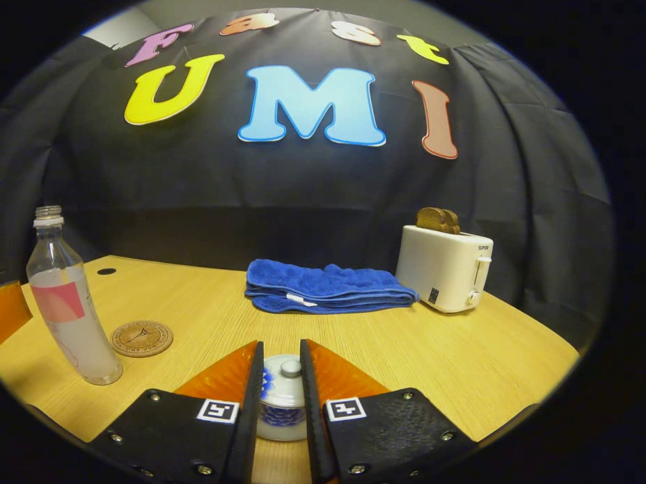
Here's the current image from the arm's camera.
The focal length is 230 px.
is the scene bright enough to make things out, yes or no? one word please yes
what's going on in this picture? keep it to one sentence a gripper with orange fingers is over a wooden table holding several household items, with a black curtain and colorful letters behind it.
Compute the depth of the folded blue towel located at 327,287 in camera coordinates. (in centimeters) Roughly 41.9 centimetres.
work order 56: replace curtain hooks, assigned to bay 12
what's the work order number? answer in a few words work order 56
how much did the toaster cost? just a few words can't tell from the photo
Which sits in front relative to the camera, the white toaster located at 445,270 or the point located at 285,384? The point located at 285,384 is closest.
Report the depth value at the round cork coaster located at 142,339. (in centimeters) The round cork coaster located at 142,339 sits about 18.3 centimetres away.
Distance of the spot at pixel 380,306 from the lens, in centimeters? About 39.1 centimetres.
